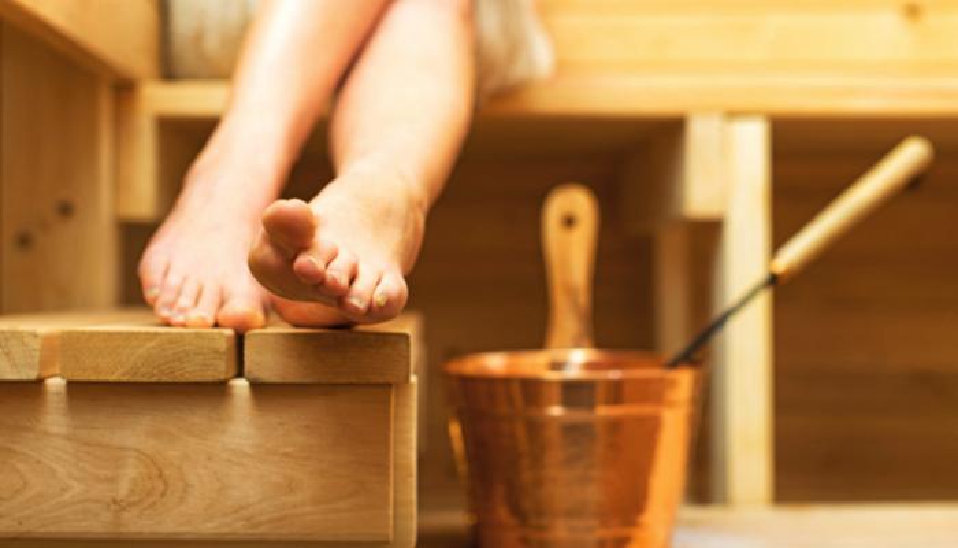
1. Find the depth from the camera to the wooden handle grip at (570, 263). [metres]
It's about 1.718 m away.
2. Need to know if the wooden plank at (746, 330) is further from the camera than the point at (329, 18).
yes
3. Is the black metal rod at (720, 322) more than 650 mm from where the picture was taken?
yes
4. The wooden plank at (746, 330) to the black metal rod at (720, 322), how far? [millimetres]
Approximately 223 mm.
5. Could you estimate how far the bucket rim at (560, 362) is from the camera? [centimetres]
Estimated at 167.4 cm.
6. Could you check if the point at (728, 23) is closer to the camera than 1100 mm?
no
